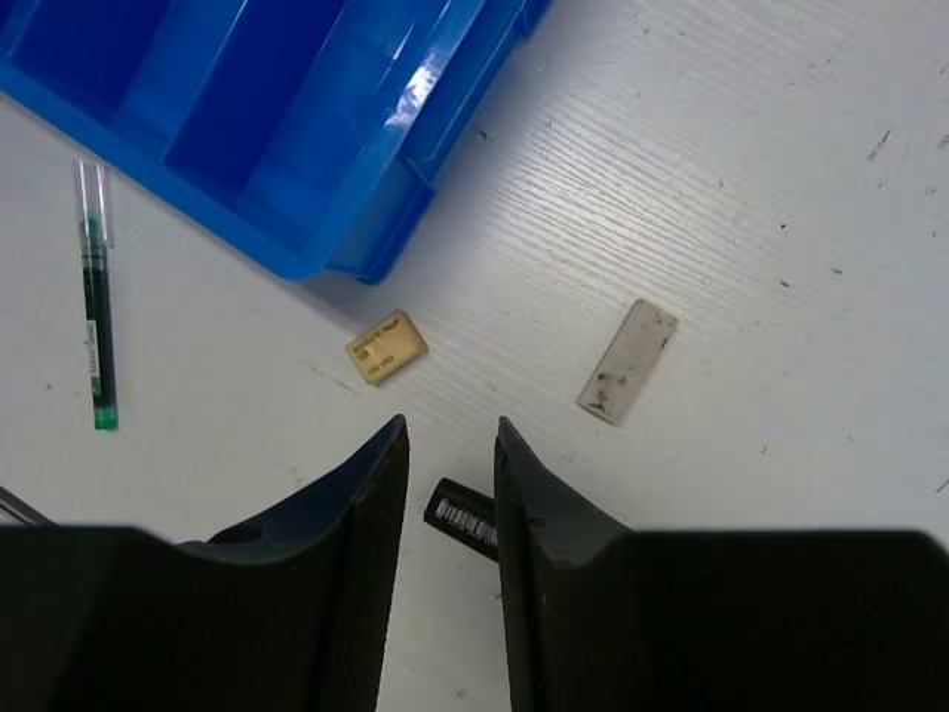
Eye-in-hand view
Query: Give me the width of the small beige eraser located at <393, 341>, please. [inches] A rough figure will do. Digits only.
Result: 1
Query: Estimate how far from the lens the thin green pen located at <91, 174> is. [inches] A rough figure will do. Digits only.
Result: 12
